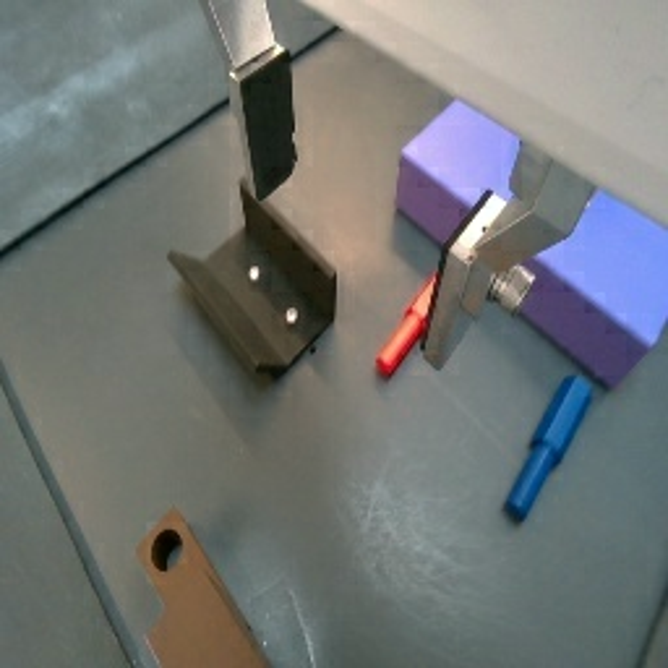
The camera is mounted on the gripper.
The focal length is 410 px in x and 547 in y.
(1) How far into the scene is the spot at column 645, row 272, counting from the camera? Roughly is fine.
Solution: 0.31 meters
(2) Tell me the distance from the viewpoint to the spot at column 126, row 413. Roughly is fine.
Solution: 0.33 meters
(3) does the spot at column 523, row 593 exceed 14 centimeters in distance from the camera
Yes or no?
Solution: yes
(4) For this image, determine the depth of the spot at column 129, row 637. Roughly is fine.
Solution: 0.26 meters
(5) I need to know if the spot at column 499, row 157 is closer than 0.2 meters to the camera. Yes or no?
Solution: no
